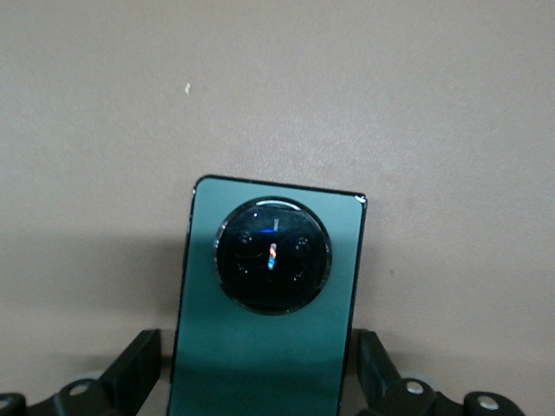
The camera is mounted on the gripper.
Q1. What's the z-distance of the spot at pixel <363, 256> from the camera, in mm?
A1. About 147 mm.

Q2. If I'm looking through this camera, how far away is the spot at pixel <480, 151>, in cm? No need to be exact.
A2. It's 15 cm away.

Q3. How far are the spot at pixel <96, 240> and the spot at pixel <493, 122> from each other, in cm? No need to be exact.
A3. About 18 cm, straight-line.

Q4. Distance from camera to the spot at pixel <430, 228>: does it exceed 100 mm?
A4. yes

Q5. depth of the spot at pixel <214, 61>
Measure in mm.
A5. Depth: 143 mm.

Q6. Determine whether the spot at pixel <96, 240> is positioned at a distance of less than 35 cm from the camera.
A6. yes

